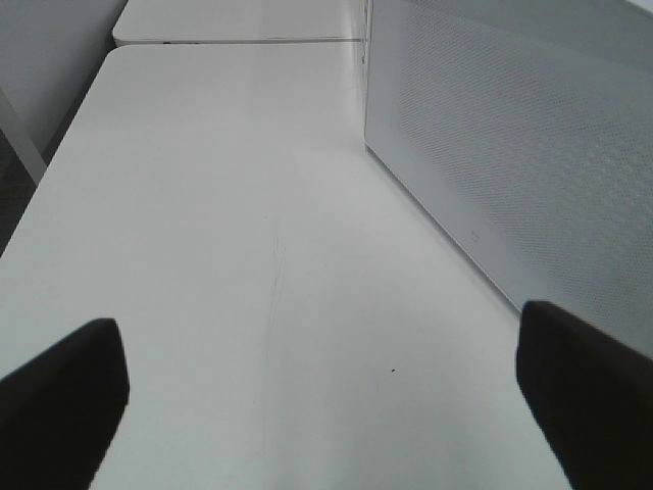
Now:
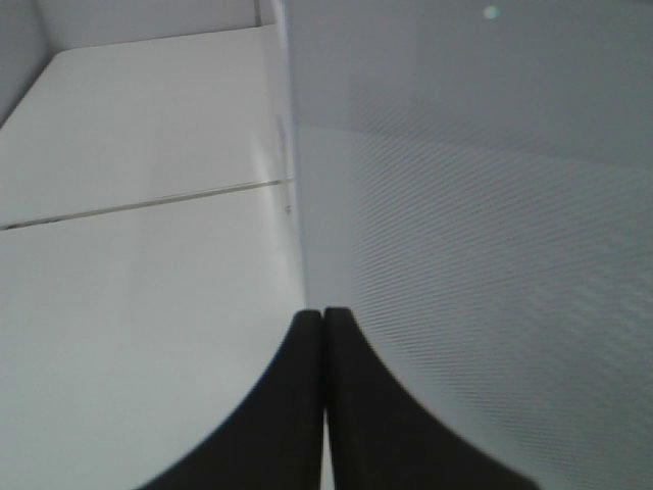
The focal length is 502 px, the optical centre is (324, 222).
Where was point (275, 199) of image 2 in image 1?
[355, 52]
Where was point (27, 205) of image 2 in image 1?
[175, 29]
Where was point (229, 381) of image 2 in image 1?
[308, 156]
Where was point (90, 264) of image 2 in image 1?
[222, 77]
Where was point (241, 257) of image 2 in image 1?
[324, 88]
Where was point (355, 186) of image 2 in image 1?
[405, 33]
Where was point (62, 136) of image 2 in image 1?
out of view
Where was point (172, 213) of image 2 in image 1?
[279, 51]
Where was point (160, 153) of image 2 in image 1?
[272, 4]
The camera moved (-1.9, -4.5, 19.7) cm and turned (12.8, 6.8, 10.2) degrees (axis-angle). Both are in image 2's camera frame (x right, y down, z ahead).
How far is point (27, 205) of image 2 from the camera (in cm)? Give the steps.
In image 1: (175, 29)
Lens distortion: small
With the camera's turn undone = (175, 29) rotated by (-12.8, -6.8, -10.2) degrees = (95, 177)
Parallax in x = 95 - 27 = 68 px
Pixels from centre = 95 - 324 = -229 px
Depth = (focal length * move right - pixels from centre * move ahead) / parallax = (502 * (-1.9) - (-229) * 19.7) / 68 = (-953.8 - (-4511.3)) / 68 = 3557.5 / 68 = 52.3 cm
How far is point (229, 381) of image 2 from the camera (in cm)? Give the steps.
In image 1: (308, 156)
Lens distortion: small
With the camera's turn undone = (308, 156) rotated by (-12.8, -6.8, -10.2) degrees = (247, 277)
Parallax in y = 277 - 381 = -104 px
Pixels from centre = 277 - 222 = 55 px
Depth = (focal length * move down - pixels from centre * move ahead) / parallax = (502 * (-4.5) - 55 * 19.7) / (-104) = (-2259 - 1083.5) / (-104) = -3342.5 / (-104) = 32.1 cm
